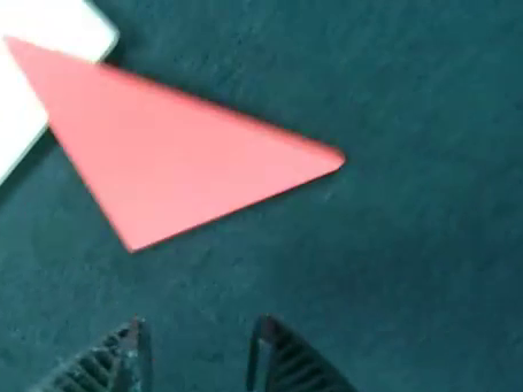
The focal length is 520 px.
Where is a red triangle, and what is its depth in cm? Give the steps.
Pixel: (170, 161)
Edges: (123, 244), (179, 91)
Size in pixels = sqrt((179 - 123)**2 + (244 - 91)**2) = 163 px
Actual size ~ 5.0 cm
Distance = focal length * actual size / size in pixels = 520 * 5.0 / 163 = 16.0 cm
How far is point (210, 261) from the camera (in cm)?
17.2
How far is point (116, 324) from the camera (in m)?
0.182
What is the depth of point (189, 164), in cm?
15.9
